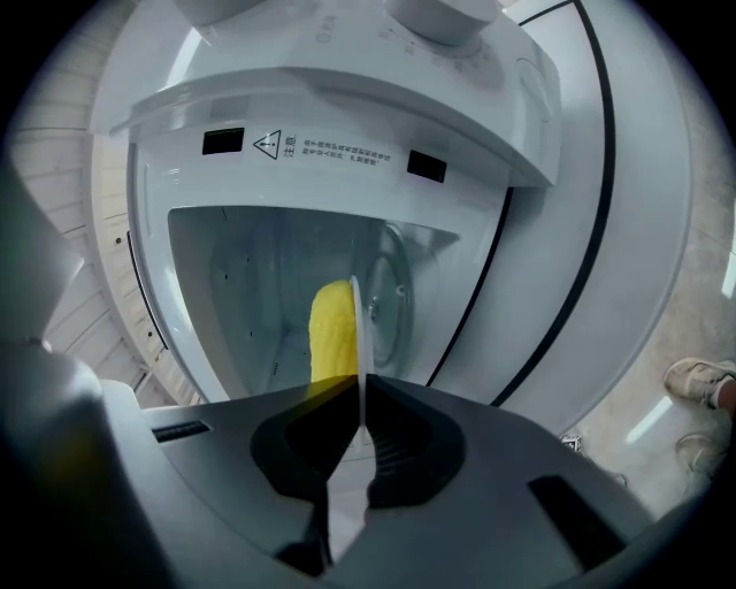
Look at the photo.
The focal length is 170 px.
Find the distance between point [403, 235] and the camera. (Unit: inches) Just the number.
6.9

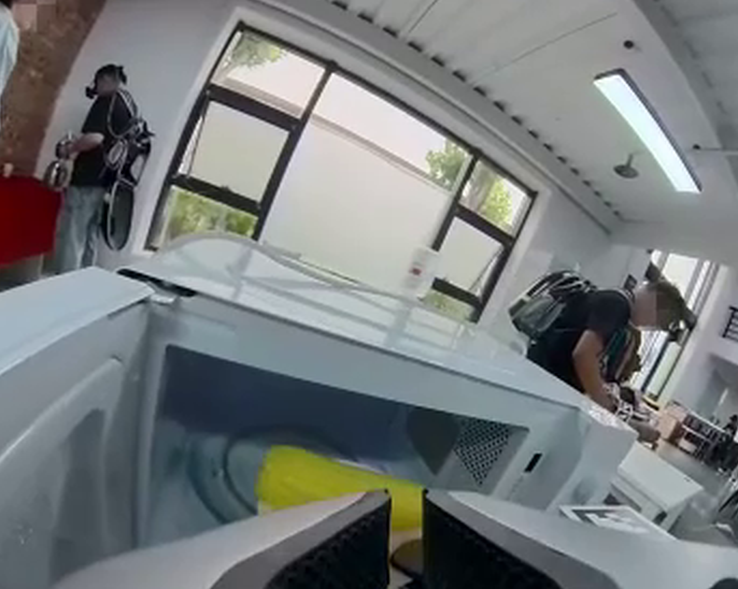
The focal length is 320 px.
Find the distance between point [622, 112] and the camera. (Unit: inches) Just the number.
58.4

